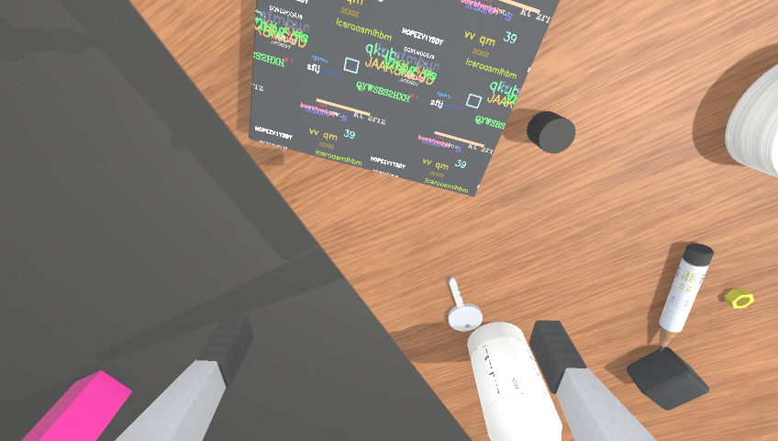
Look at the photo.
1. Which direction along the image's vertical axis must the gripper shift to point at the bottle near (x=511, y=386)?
down
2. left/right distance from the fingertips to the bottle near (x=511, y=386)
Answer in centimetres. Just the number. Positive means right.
7.7
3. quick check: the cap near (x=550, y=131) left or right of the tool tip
right
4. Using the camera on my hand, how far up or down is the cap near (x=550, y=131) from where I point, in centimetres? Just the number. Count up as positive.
2.9
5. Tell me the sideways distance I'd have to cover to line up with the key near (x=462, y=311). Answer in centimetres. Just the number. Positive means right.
5.3
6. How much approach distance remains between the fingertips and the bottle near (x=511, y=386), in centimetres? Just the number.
7.1
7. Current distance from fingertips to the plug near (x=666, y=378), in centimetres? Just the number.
28.3
